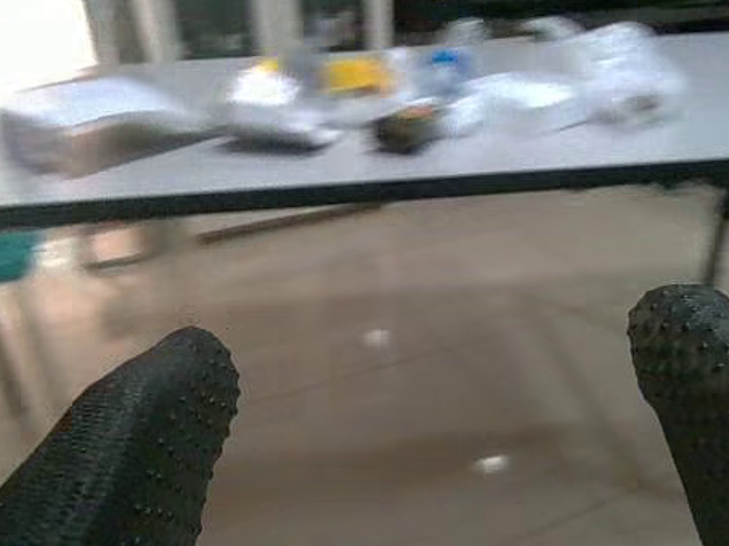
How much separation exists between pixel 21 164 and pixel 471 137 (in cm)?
43.8

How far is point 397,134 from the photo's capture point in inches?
24.99

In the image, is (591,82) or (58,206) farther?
(591,82)

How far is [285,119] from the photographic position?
25.74 inches

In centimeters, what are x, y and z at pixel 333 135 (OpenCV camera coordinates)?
(-3.2, -14.2, 68.9)

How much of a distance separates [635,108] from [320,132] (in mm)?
336

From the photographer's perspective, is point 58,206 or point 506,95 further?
point 506,95

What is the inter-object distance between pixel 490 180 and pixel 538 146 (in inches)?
3.41

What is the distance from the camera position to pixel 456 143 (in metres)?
0.667

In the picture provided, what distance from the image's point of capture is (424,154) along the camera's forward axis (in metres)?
0.644

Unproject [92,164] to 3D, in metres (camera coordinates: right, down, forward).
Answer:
(-0.260, -0.103, 0.641)

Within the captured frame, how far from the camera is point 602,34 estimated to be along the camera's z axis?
76.0cm

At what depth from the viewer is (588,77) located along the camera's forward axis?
27.97 inches

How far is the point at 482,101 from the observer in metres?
0.704

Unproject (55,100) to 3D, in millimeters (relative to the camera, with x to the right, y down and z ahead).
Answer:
(-299, -167, 651)

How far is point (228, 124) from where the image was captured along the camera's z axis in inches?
25.38

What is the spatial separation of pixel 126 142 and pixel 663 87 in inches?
22.31

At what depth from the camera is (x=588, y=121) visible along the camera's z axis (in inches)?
27.61

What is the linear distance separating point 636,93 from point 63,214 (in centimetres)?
58.2

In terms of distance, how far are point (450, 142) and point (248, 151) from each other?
20.4 centimetres
